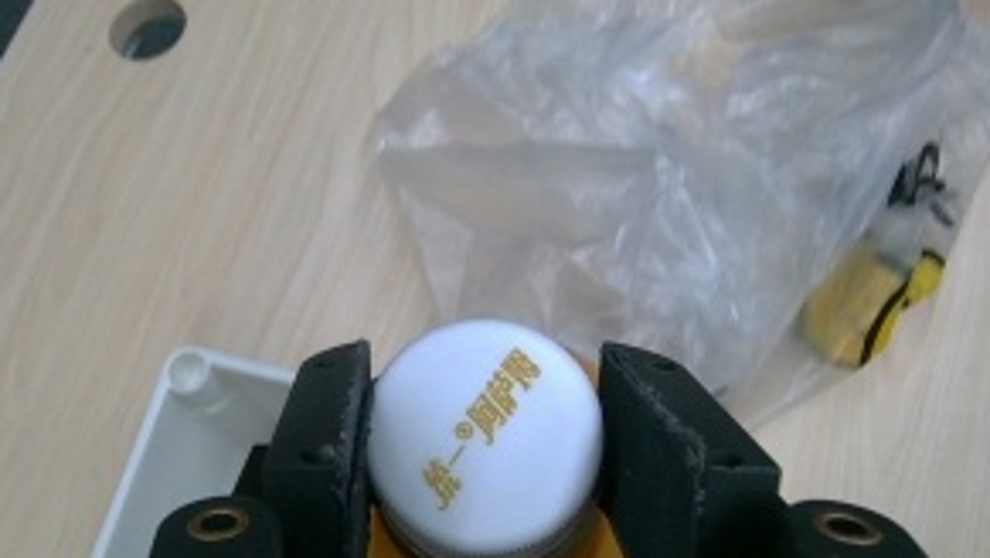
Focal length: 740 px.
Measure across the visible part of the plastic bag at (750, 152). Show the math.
Actual size ~ 26.0 cm
Edge pixels: (443, 51), (956, 220)
Size in pixels = sqrt((956 - 443)**2 + (220 - 51)**2) = 540 px
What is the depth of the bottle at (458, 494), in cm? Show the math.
Actual size ~ 2.7 cm
Edge pixels: (376, 496), (594, 491)
Size in pixels = sqrt((594 - 376)**2 + (496 - 491)**2) = 218 px
Depth = focal length * actual size / size in pixels = 740 * 2.7 / 218 = 9.2 cm
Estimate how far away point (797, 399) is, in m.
0.338
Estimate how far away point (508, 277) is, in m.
0.284
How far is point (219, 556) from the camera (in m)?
0.065
